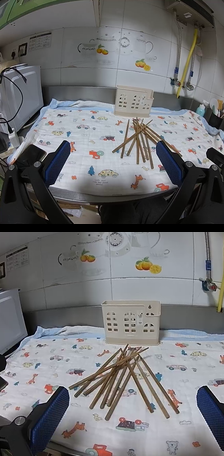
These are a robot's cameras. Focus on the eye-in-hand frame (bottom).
The distance from the camera to the point at (89, 247) is 54.5 cm.
The distance between the lens and the point at (18, 304) is 61.7 cm.
Of the point at (154, 382) and the point at (115, 317), the more distant from the viewpoint is the point at (115, 317).
Between the point at (87, 398) and the point at (106, 321), the one more in the foreground is the point at (87, 398).
